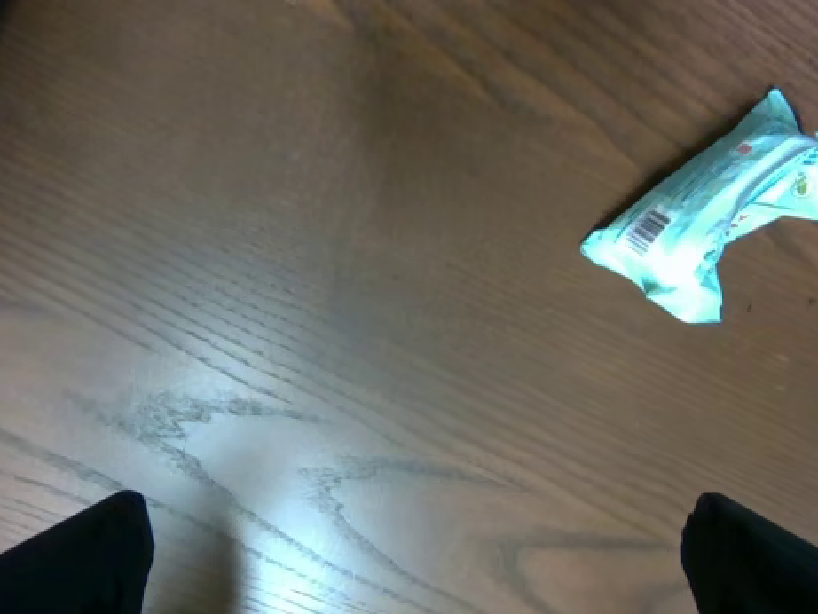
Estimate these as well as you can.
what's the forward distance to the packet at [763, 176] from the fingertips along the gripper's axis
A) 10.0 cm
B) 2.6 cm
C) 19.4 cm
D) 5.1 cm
C) 19.4 cm
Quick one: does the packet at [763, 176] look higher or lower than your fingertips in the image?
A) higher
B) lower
A) higher
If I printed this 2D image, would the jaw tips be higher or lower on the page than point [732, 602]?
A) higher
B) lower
A) higher
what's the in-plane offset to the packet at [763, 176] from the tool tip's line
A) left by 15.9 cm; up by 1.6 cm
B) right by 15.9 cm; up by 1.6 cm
B) right by 15.9 cm; up by 1.6 cm
